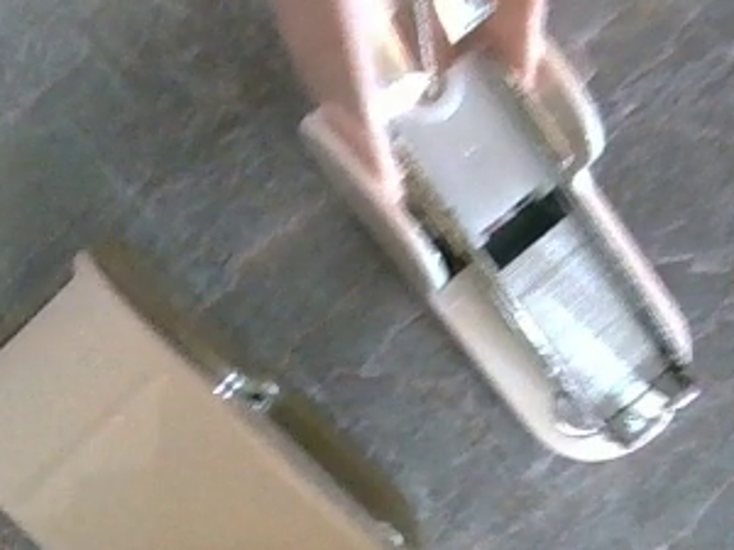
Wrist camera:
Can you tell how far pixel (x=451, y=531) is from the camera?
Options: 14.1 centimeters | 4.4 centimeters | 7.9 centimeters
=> 14.1 centimeters
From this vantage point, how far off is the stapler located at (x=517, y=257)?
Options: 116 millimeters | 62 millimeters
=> 116 millimeters
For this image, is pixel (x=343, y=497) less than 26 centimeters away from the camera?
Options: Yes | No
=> Yes
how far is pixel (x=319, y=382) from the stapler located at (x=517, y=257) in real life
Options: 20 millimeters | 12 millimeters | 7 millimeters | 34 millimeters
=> 34 millimeters
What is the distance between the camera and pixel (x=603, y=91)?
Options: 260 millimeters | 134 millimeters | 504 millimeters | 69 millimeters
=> 134 millimeters
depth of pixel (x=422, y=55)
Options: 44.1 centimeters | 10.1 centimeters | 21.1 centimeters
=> 10.1 centimeters
